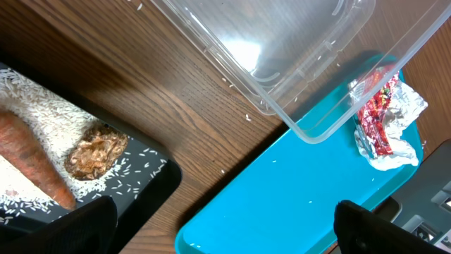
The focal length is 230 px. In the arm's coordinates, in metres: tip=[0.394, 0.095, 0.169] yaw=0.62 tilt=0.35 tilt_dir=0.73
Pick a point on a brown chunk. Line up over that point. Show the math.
Brown chunk: at (101, 147)
Going straight down, the gripper lands at: (170, 96)
Gap right in the image: about -0.072 m
Gap up in the image: about -0.037 m
Image right, in the arm's axes = (cos(yaw), sin(yaw)) = (cos(0.62), sin(0.62)) = (0.814, 0.581)
Image up, in the arm's axes = (-sin(yaw), cos(yaw)) = (-0.581, 0.814)
Move = gap right * image right + gap up * image up = -0.072 * (0.814, 0.581) + (-0.037) * (-0.581, 0.814) = (-0.037, -0.072) m
Goal = tip + move = (0.394, 0.095) + (-0.037, -0.072) = (0.357, 0.023) m
Length of the move = sqrt((-0.037)^2 + (-0.072)^2) = 0.081 m
Lined up before the move (within 0.02 m)? 0.081 >= 0.02, so no
